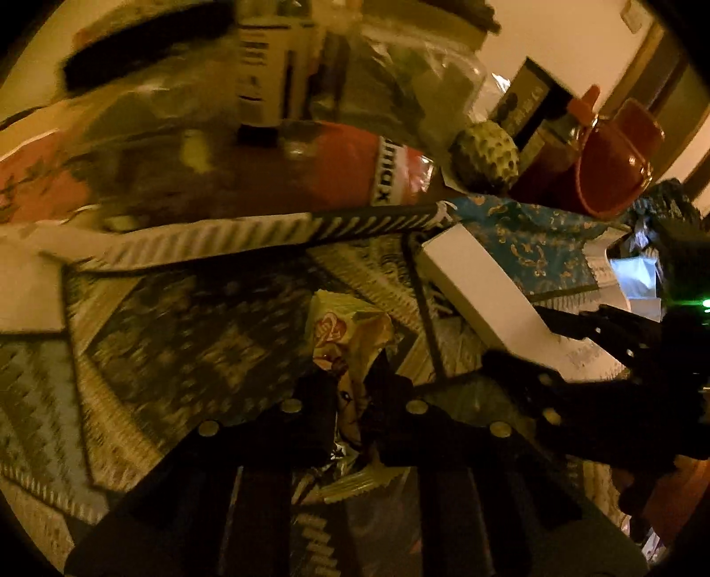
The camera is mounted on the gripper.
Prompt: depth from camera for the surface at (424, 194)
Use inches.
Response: 6.4 in

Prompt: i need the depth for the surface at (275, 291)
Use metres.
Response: 0.157 m

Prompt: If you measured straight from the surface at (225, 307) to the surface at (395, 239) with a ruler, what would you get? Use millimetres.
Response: 123 mm

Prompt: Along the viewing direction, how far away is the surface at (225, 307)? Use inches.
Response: 5.7 in

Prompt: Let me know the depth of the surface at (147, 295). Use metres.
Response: 0.131 m

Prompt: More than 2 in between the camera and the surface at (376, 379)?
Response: yes

